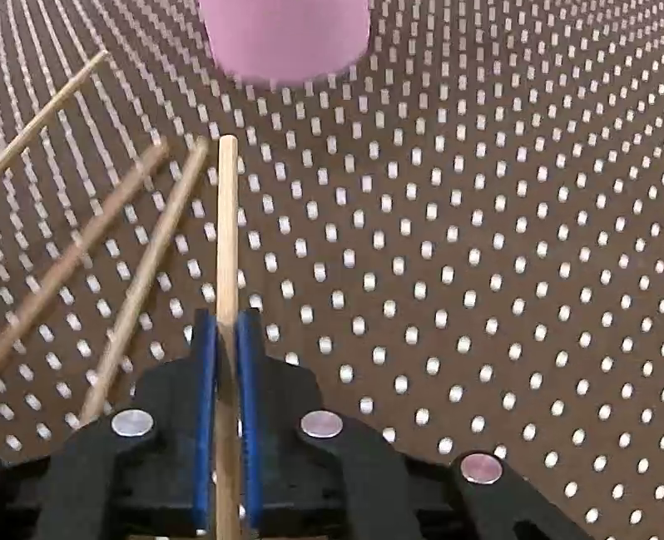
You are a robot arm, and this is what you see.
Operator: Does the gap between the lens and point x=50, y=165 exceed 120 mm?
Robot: yep
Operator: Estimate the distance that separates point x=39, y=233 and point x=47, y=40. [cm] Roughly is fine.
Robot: Estimated: 15 cm.
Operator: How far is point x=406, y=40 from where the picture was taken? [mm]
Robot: The depth is 237 mm.
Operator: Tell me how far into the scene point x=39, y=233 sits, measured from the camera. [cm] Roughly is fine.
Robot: It's 18 cm away.
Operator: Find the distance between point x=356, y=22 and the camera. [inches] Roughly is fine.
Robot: It's roughly 8 in from the lens.
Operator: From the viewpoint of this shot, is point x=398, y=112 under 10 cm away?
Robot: nope
